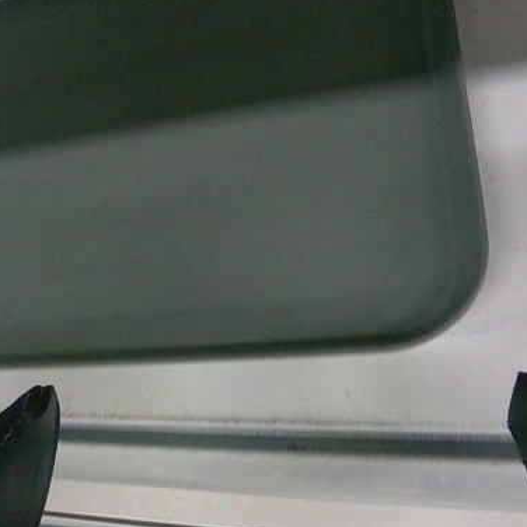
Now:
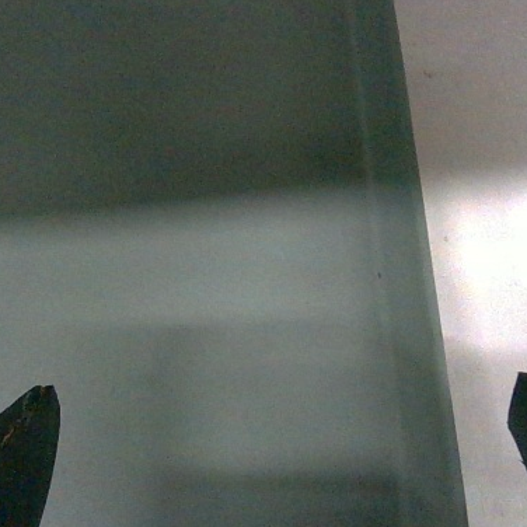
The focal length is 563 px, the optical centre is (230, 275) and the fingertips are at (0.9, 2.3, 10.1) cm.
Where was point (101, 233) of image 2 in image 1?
[262, 116]
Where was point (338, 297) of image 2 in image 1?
[411, 141]
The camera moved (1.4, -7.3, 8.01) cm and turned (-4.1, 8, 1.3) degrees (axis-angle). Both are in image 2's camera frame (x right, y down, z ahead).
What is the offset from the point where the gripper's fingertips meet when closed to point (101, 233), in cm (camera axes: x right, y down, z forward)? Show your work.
In image 1: (262, 116)
Lens distortion: small
Corrected for the turn = (262, 116) rotated by (4.1, -8, -1.3) degrees = (179, 71)
Parallax in y = 71 - 233 = -162 px
Pixels from centre = 71 - 275 = -204 px
Depth = (focal length × move down - pixels from centre × move ahead) / parallax = (563 × (-7.3) - (-204) × 8.01) / (-162) = (-4109.9 - (-1634.04)) / (-162) = -2475.86 / (-162) = 15.3 cm
Right of the camera = (x - centre x) × depth / focal length = (101 - 230) × 15.3 / 563 = -3.5 cm
Down from the camera = (y - centre y) × depth / focal length = (233 - 275) × 15.3 / 563 = -1.1 cm
From the fingertips = (right, down, depth) - fingertips = (-3.5, -1.1, 15.3) - (0.9, 2.3, 10.1) = (-4.4, -3.4, 5.2) cm
Would the fingertips close on that exact spot? no
